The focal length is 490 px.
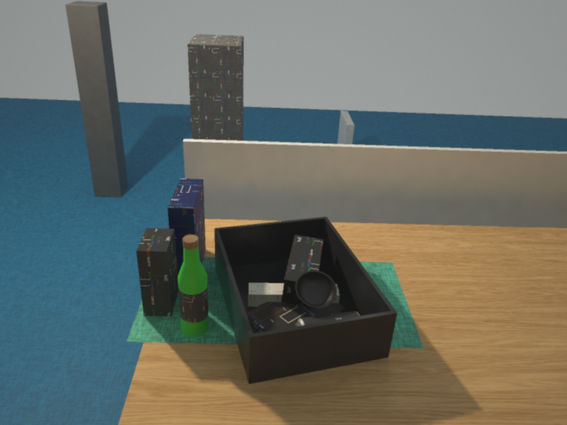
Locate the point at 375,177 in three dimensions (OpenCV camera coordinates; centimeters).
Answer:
(30.8, -11.7, 163.9)

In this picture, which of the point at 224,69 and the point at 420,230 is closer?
the point at 420,230

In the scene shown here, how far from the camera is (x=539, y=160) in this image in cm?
162.7

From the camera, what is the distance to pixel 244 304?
3.796 ft

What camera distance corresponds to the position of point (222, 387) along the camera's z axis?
3.097 feet

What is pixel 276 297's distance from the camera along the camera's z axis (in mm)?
1141

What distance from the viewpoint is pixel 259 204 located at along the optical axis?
1674 mm

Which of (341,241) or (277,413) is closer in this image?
(277,413)

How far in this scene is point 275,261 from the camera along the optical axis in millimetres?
1320

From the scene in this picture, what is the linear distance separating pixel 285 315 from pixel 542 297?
0.660 meters

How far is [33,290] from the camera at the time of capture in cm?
255.7

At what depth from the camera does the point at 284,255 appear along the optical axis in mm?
1322

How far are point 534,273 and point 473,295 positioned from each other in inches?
9.14

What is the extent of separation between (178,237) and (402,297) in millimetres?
562

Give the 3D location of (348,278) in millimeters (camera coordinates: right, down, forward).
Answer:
(156, 159, 1182)

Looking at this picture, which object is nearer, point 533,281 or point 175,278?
point 175,278

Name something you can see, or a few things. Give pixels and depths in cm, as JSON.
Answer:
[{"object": "box", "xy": [158, 271], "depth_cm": 105.3}, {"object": "bowl", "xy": [315, 289], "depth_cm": 109.0}]

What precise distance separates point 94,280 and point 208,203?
1310 millimetres
